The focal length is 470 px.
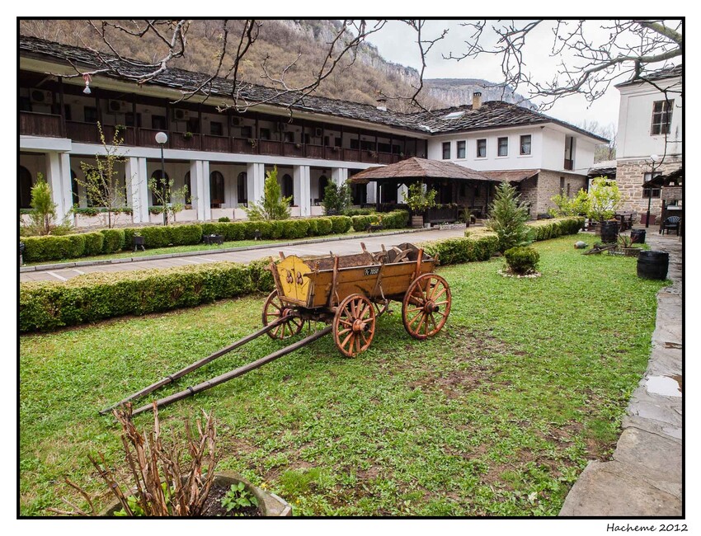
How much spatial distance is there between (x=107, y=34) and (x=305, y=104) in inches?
946

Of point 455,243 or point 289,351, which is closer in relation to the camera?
point 289,351

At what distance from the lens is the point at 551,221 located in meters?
19.6

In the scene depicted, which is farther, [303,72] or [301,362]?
[303,72]

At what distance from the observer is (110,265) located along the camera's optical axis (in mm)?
12750

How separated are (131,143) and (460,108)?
23537mm

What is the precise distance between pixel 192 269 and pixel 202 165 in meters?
17.1

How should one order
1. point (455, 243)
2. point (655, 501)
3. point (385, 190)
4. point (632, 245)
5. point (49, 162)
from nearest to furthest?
point (655, 501), point (455, 243), point (632, 245), point (49, 162), point (385, 190)

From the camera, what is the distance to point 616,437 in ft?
11.9

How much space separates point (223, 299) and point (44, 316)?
278cm

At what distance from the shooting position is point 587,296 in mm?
8562

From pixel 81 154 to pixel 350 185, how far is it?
1506cm

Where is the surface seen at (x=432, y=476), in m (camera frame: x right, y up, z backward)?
(0.55, -1.38, -3.12)

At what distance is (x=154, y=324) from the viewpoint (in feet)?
22.7

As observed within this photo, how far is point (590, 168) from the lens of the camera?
118 feet

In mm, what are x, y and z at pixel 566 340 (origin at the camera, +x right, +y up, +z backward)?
(2765, -932, -5996)

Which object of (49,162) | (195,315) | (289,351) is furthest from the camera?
(49,162)

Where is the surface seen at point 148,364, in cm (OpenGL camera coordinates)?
(-224, -107, -523)

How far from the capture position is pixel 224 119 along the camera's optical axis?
87.4 feet

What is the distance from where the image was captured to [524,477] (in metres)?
3.11

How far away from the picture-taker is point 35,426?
12.7 ft

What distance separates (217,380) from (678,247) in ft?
53.7
